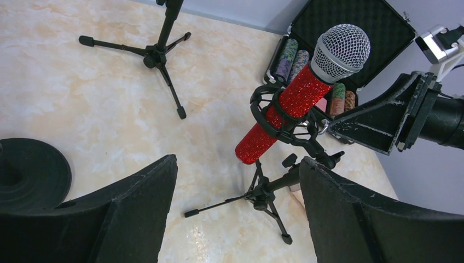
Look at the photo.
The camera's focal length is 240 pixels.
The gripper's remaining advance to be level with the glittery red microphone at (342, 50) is 12.0 centimetres.
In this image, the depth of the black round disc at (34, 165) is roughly 28.2 centimetres.
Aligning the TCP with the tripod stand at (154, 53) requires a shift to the left.
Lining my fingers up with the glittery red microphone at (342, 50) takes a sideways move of 10.0 centimetres to the right.
